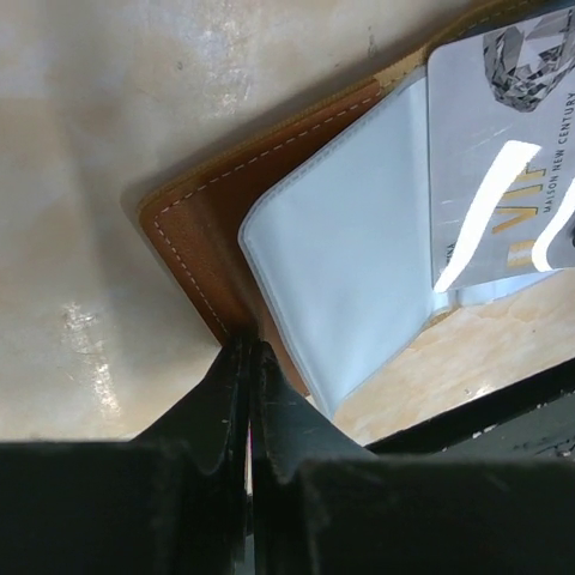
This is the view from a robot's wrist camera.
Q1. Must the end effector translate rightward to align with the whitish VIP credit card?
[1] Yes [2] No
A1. 1

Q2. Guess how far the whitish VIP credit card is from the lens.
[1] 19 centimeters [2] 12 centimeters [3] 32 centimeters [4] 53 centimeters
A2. 2

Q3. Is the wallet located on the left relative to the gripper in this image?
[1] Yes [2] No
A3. 1

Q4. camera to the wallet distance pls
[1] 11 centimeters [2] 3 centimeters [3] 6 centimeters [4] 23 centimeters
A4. 1

